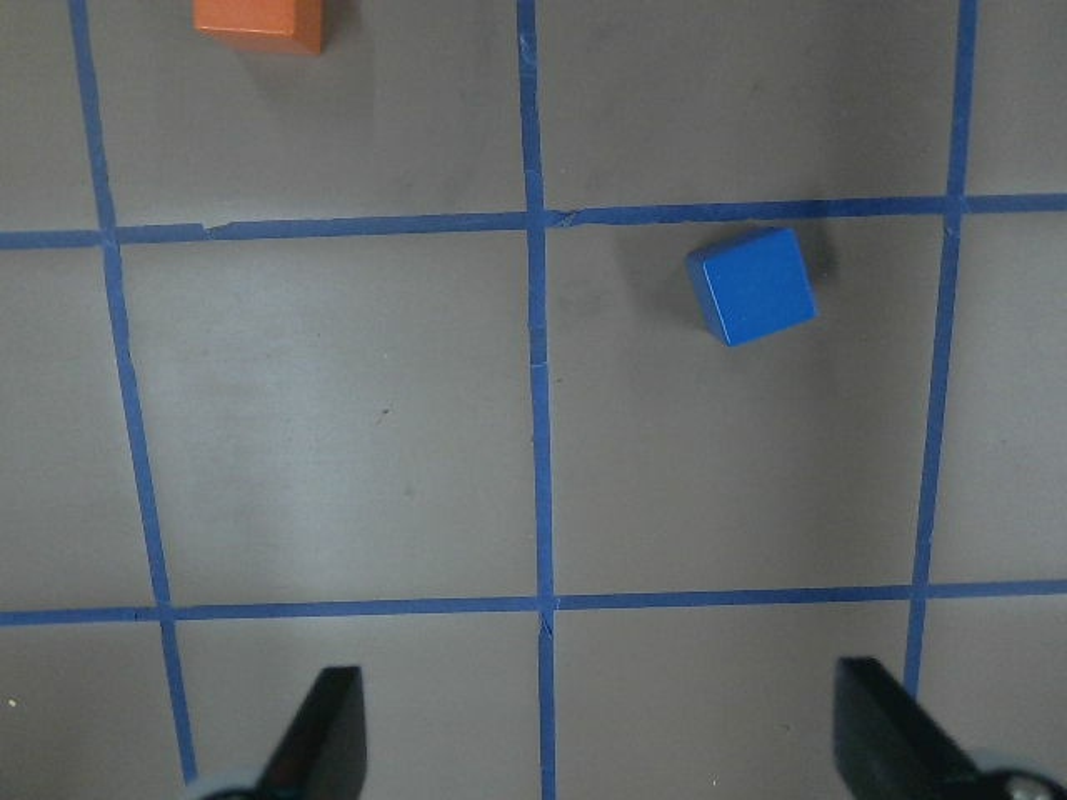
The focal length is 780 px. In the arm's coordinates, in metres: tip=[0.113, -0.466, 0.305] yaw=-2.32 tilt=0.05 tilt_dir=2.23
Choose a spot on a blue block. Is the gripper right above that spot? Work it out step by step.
Blue block: at (751, 279)
Spot straight below the gripper: (562, 411)
Gap right in the picture: about 0.097 m
Gap up in the picture: about 0.078 m
Picture right, in the arm's axes = (cos(yaw), sin(yaw)) = (cos(-2.32), sin(-2.32)) = (-0.681, -0.732)
Picture up, in the arm's axes = (-sin(yaw), cos(yaw)) = (0.732, -0.681)
Move = gap right * picture right + gap up * picture up = 0.097 * (-0.681, -0.732) + 0.078 * (0.732, -0.681) = (-0.009, -0.124) m
New position = tip + move = (0.113, -0.466) + (-0.009, -0.124) = (0.104, -0.590) m
Distance to move = sqrt((-0.009)^2 + (-0.124)^2) = 0.124 m
Lined up (within 0.02 m)? 0.124 >= 0.02, so no
